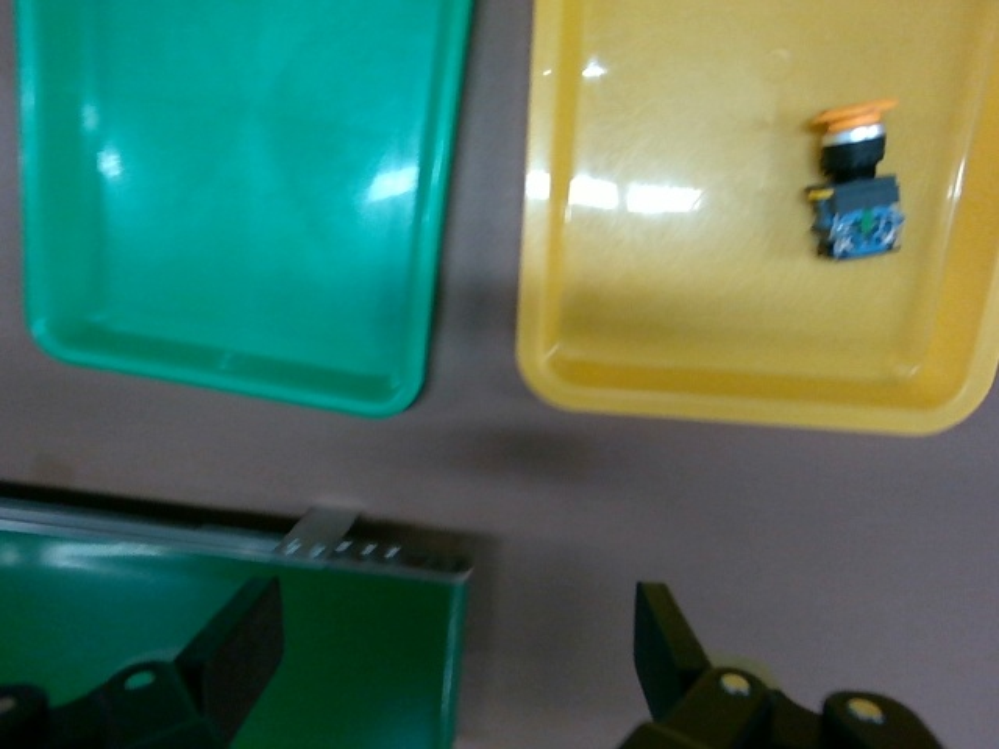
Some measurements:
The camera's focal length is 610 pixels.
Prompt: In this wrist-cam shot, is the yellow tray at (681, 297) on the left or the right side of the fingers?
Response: Right

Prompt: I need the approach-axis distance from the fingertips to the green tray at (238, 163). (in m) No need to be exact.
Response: 0.22 m

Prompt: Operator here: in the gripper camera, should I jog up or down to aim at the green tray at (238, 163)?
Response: Up

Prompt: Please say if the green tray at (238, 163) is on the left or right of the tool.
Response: Left

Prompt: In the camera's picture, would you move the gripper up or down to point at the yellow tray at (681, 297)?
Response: Up

